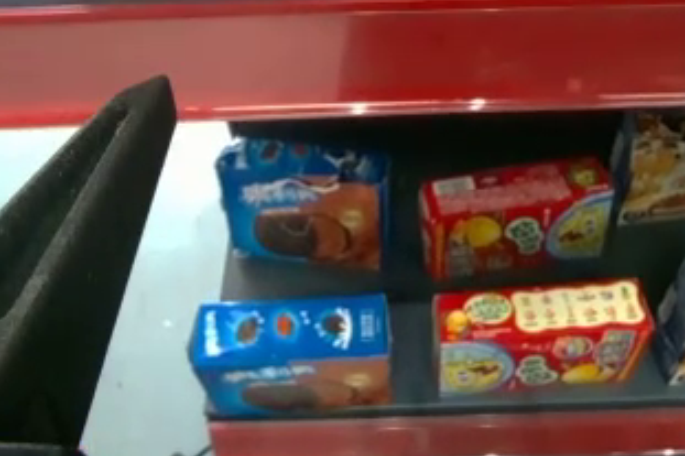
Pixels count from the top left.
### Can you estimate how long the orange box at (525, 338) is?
approx. 149 mm

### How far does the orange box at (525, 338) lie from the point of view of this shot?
approx. 495 mm

